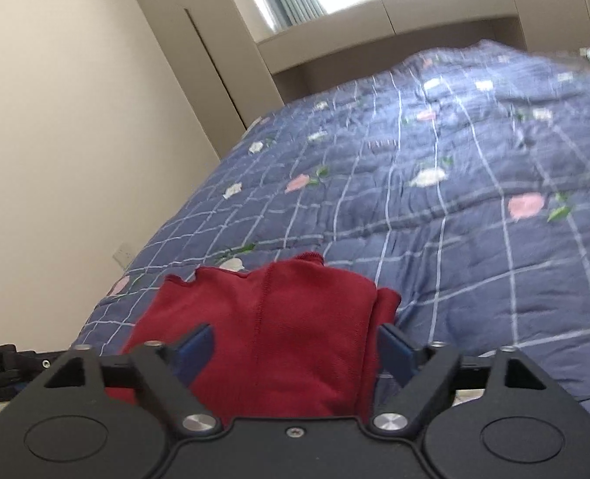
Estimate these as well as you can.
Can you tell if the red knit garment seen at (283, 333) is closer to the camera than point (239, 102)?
Yep
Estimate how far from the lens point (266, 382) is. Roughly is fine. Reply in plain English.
Point (266, 382) is at a depth of 0.18 meters.
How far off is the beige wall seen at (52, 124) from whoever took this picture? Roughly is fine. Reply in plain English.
In this image, the depth of the beige wall seen at (52, 124) is roughly 1.00 meters.
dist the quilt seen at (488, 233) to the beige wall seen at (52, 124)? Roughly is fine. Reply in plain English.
The quilt seen at (488, 233) and the beige wall seen at (52, 124) sit about 1.45 meters from each other.
